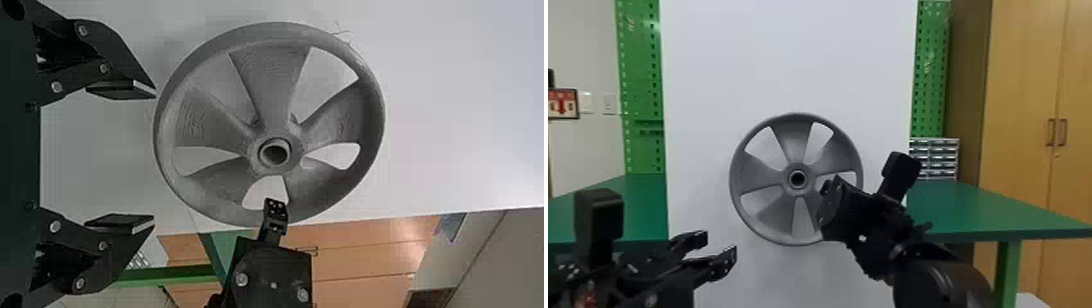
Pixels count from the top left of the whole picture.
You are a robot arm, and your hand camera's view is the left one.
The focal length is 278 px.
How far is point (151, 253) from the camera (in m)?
1.49
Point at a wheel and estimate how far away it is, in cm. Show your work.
Position in the image: (272, 84)
Edges: (154, 124), (384, 124)
Apparent size = 384 − 154 = 230 px
Actual size ≈ 26.4 cm
Depth = focal length × actual size ÷ apparent size = 278 × 26.4 ÷ 230 = 31.9 cm
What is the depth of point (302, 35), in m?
0.27
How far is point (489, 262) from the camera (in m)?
1.99
